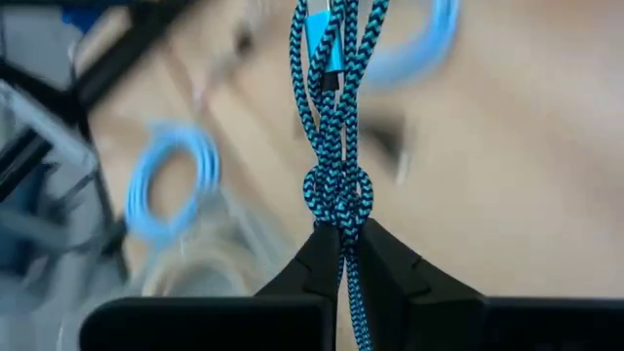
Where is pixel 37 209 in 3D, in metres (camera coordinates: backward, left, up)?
(-1.019, 0.902, -0.103)

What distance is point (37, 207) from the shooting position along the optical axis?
3.356 feet

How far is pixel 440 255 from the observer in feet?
0.788

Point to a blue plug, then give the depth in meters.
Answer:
[314, 43], 0.103 meters

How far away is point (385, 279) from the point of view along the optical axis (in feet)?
0.222

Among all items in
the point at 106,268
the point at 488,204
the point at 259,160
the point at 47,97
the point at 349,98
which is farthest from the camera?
the point at 47,97

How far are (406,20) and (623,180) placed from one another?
224 millimetres

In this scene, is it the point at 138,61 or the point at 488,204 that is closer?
the point at 488,204

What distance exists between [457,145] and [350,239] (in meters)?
0.201

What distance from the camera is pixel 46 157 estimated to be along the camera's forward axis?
0.509 metres

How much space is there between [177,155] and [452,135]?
313 millimetres

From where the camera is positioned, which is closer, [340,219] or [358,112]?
[340,219]

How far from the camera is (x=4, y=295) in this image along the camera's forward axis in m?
0.935

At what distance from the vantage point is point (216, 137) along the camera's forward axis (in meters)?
0.373

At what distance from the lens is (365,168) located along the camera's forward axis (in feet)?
0.940

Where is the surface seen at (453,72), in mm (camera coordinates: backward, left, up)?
(-280, -126, 94)

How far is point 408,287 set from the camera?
0.198ft

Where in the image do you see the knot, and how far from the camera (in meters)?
[340,196], 0.103 meters

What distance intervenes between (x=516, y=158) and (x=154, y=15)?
491 mm
